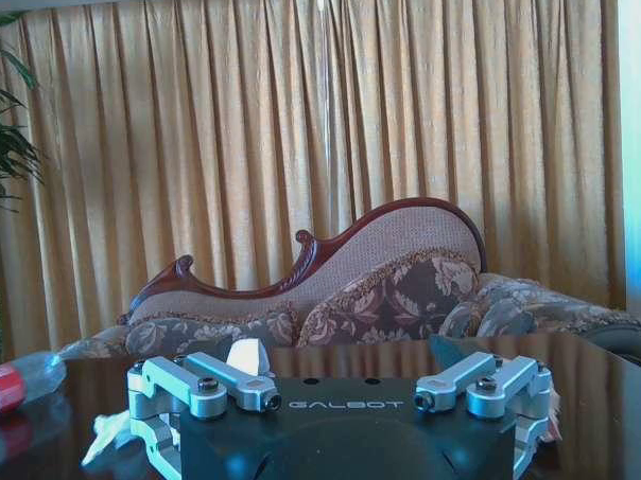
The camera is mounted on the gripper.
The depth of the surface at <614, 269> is 241.5 cm.
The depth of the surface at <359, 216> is 244.3 cm.
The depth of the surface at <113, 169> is 246.0 cm.
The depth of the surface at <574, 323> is 105.8 cm.
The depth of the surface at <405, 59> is 243.0 cm.
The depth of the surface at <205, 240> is 247.8 cm.
